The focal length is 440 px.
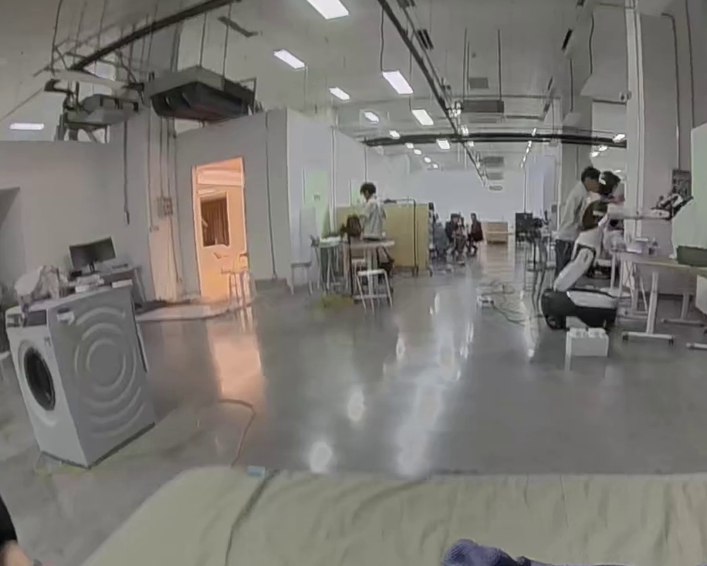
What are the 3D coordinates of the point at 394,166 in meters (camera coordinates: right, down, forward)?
(0.609, -1.940, 7.232)

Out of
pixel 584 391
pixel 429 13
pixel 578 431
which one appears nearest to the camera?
pixel 578 431

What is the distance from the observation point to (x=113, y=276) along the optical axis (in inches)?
262.90

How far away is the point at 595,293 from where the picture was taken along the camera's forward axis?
3.535 metres

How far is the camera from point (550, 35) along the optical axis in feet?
20.203

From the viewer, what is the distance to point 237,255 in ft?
23.823

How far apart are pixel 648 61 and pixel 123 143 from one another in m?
7.735

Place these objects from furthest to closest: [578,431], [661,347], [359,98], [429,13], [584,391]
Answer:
[359,98] > [429,13] > [661,347] > [584,391] > [578,431]

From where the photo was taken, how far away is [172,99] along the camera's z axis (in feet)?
20.064

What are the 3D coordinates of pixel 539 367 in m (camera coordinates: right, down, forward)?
(1.290, 0.575, 2.836)

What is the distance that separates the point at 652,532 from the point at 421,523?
1.392 ft

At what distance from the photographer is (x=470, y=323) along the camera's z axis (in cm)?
422.1

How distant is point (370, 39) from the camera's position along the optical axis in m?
6.522

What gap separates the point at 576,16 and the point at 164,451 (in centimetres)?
736.4

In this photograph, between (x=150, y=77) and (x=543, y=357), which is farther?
(x=150, y=77)

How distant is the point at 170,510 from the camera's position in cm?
83.1

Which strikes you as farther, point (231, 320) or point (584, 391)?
point (231, 320)

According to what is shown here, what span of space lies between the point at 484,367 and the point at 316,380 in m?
1.193

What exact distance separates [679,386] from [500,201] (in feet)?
16.220

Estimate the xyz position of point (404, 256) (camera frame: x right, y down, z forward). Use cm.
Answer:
(80.0, -42.3, 702.4)

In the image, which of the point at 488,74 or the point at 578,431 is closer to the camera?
the point at 578,431

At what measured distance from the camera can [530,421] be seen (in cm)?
205.2

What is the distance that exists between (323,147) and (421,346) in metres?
4.974
